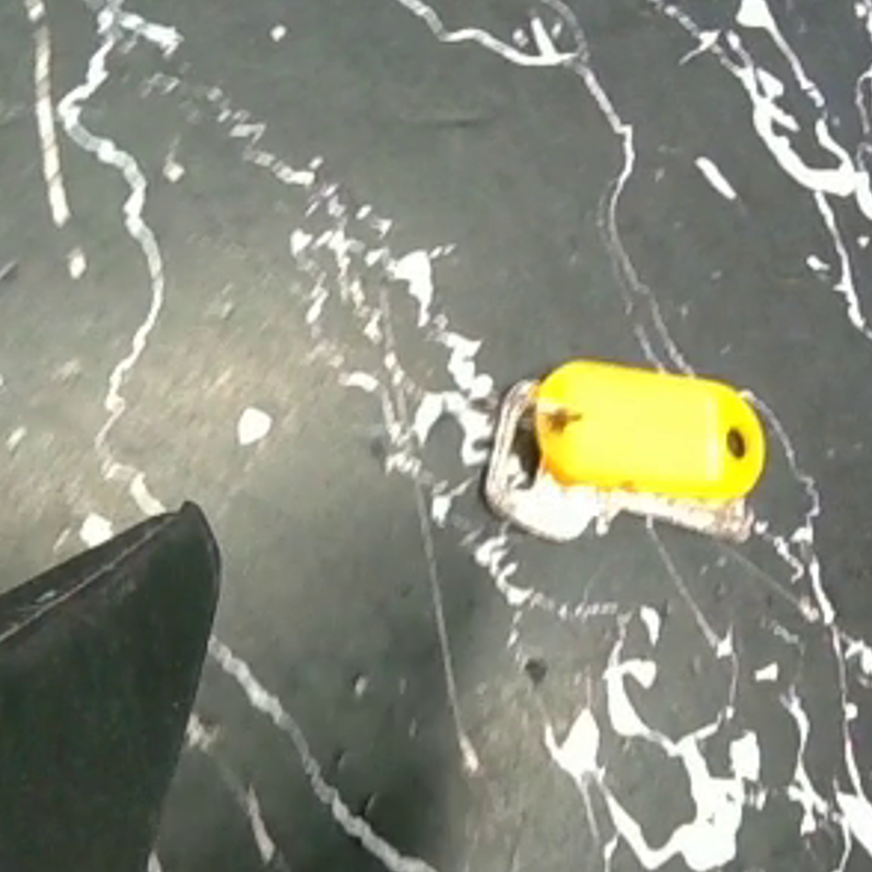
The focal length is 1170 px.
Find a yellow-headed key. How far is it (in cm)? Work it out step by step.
Position in the image: (618, 428)
Opposite edges: (641, 491), (657, 370)
Span in pixels = sqrt((657 - 641)^2 + (491 - 370)^2) = 122 px
Actual span: about 2.2 cm
Depth = focal length * actual span / span in pixels = 1170 * 2.2 / 122 = 21.1 cm
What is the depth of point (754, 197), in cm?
22.8
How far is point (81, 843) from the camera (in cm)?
11.1
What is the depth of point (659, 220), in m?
0.216
